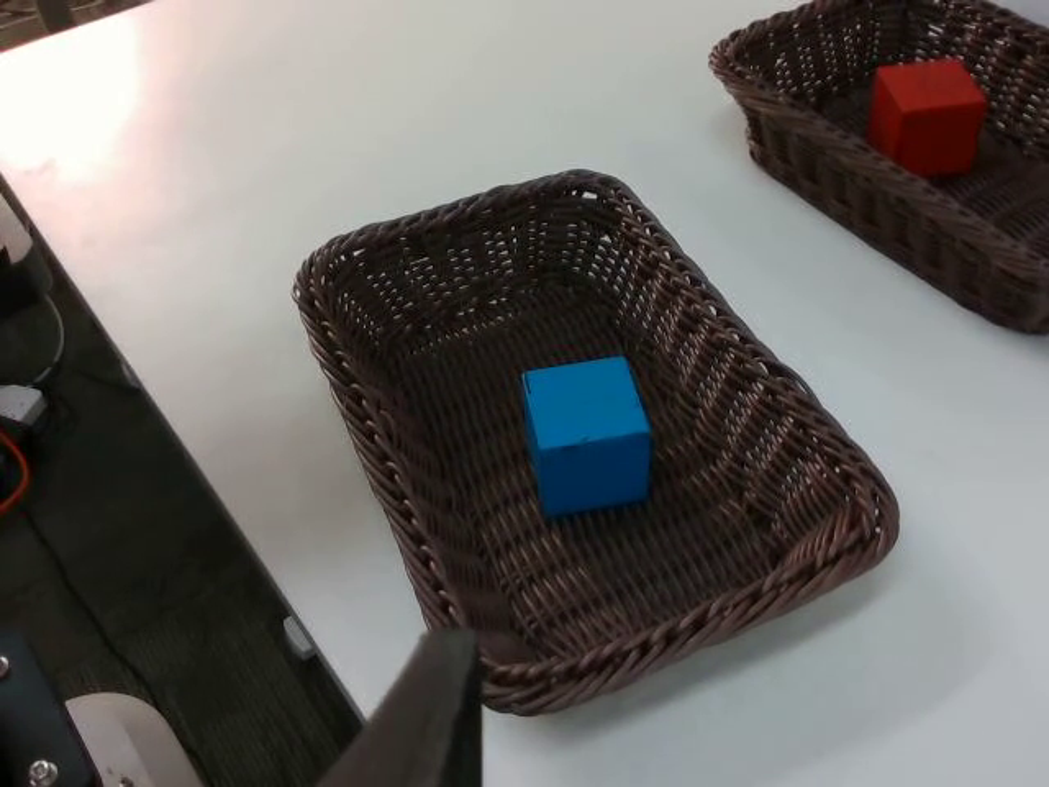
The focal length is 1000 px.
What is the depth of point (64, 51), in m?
0.83
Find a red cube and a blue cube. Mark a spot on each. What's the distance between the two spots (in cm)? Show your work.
Red cube: pixel (930, 107), depth ≈ 58.4 cm
Blue cube: pixel (587, 425), depth ≈ 44.4 cm
Gap in the image plane ≈ 27.7 cm
Depth gap = 58.4 - 44.4 = 14.0 cm
Straight-line distance = √(gap in the image plane² + depth gap²) = √(27.7² + 14.0²) = 31.0 cm
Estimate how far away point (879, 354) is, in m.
0.55
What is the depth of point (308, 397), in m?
0.55
